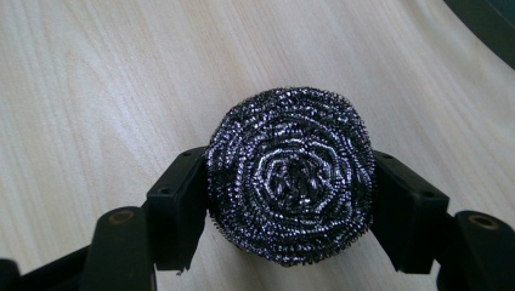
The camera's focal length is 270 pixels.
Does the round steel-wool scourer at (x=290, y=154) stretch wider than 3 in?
no
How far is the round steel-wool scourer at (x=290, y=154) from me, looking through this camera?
67 mm.
